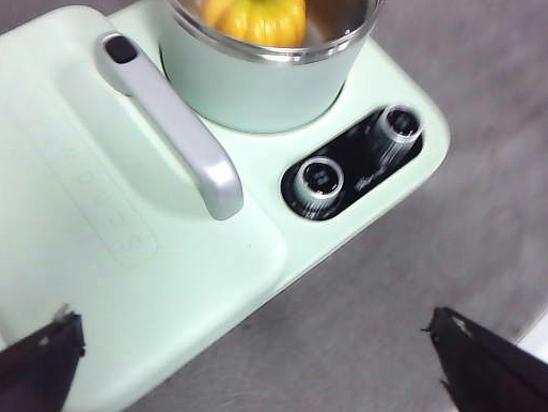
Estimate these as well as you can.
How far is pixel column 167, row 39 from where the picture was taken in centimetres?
33.3 centimetres
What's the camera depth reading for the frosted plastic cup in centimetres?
not in this picture
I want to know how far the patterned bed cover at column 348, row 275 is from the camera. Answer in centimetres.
no patterned bed cover visible
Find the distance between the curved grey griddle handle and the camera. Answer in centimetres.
28.8 centimetres
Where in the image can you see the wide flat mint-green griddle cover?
column 69, row 198
